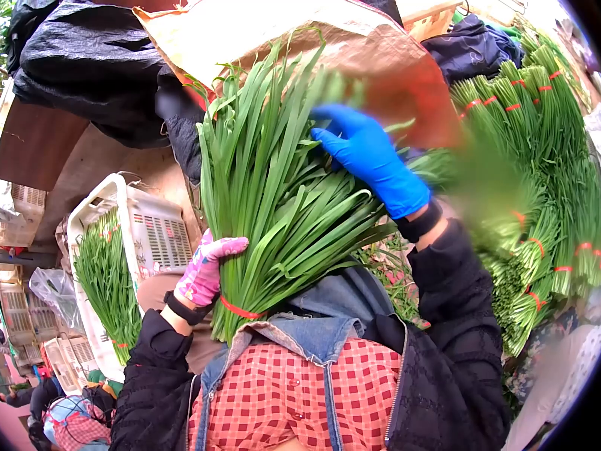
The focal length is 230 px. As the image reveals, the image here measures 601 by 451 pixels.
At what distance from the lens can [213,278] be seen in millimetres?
297

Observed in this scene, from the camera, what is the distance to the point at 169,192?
87.3cm

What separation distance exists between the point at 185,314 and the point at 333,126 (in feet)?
1.093

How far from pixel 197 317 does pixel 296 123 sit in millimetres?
300

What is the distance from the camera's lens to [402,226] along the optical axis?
0.836 ft

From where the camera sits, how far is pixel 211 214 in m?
0.289

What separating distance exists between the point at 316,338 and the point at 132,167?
113.1cm

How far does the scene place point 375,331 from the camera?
0.298 metres

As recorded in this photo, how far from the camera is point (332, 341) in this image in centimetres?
24.3

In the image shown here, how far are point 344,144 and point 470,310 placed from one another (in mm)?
240

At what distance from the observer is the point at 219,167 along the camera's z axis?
24.5 centimetres

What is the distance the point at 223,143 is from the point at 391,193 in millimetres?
204

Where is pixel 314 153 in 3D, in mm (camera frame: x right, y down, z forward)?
(20, -98, 306)

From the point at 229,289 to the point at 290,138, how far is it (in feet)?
0.711

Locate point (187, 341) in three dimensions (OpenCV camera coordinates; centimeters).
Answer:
(-16.6, 18.0, 28.8)

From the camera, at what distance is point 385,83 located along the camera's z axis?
37.9 cm

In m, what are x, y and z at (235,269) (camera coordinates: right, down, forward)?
(-0.087, 0.060, 0.297)

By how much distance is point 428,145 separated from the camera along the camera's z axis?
551 mm
